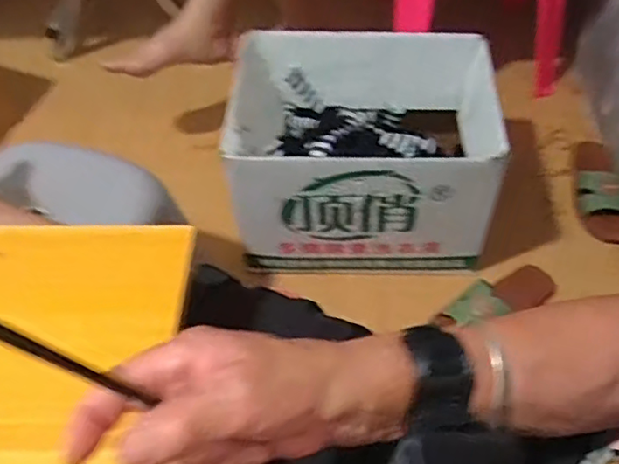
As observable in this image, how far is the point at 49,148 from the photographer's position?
0.751 metres

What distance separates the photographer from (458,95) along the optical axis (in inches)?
37.68

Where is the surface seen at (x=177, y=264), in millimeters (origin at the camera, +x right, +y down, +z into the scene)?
(-90, 22, 428)

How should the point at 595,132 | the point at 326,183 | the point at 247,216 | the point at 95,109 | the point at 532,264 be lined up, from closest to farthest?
the point at 326,183 < the point at 247,216 < the point at 532,264 < the point at 595,132 < the point at 95,109

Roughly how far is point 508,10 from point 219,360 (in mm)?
1062

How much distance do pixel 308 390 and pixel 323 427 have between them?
0.089 ft

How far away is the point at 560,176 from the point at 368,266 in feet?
1.299

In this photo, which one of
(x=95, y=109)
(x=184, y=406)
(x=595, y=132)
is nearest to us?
(x=184, y=406)

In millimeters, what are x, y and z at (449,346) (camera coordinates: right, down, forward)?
(76, 62, 324)

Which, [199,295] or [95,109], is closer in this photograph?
[199,295]

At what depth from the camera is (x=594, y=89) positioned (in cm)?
106.4

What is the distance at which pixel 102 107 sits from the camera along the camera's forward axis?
1214 mm

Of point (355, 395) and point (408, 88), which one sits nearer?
point (355, 395)

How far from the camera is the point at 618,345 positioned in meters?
0.328

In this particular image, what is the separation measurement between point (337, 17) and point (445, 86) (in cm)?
49.1

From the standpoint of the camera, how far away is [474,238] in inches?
34.92

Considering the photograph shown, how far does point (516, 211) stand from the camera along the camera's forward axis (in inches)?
39.58

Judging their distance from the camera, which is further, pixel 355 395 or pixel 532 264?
pixel 532 264

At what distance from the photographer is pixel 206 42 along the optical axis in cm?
106.1

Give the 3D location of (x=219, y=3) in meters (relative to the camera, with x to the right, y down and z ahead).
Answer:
(-0.146, -0.377, 1.008)

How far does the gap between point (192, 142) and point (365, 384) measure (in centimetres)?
93.3

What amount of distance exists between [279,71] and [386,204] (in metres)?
0.287

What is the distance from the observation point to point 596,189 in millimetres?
984
